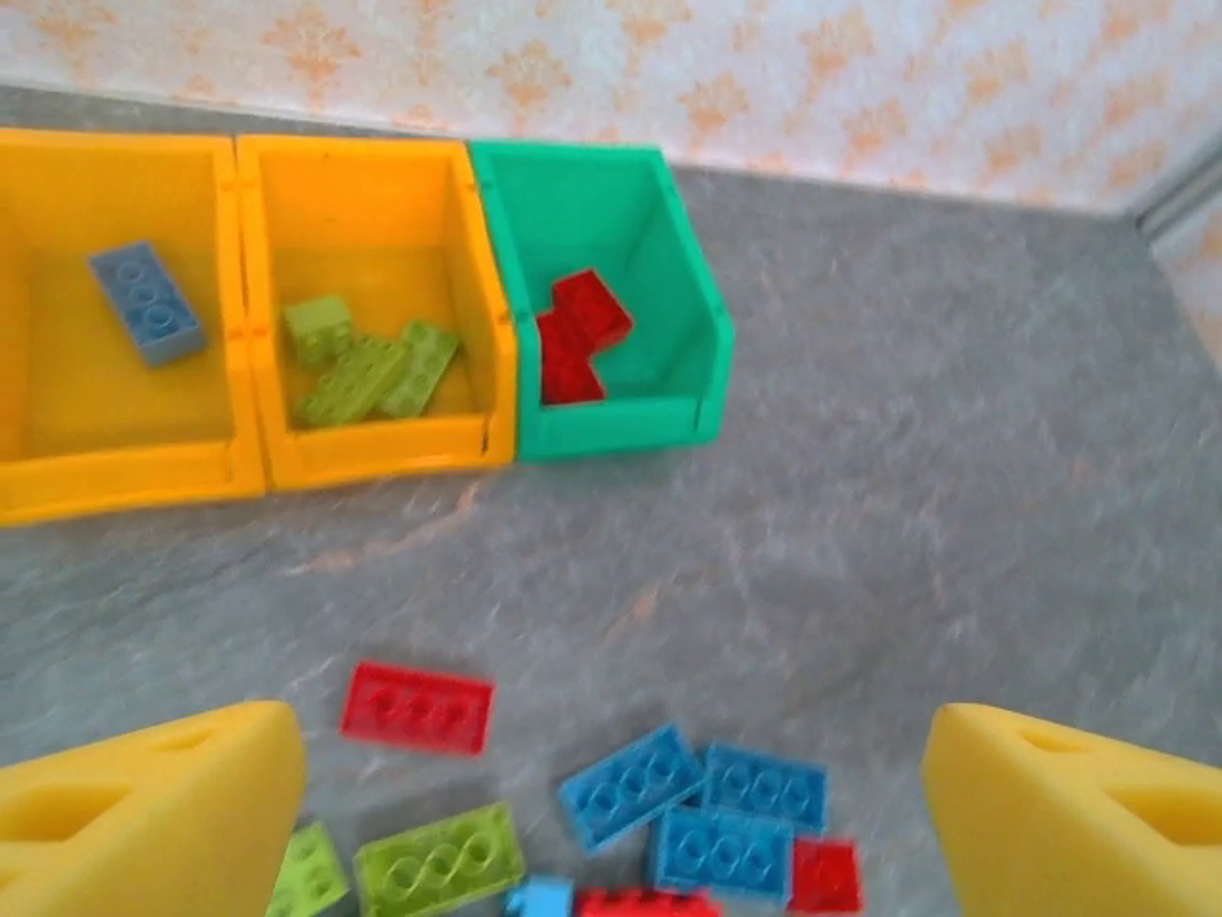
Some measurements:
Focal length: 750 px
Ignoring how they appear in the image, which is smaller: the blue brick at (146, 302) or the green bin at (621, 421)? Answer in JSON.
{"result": "blue brick"}
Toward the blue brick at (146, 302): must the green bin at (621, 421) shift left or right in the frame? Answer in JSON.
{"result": "left"}
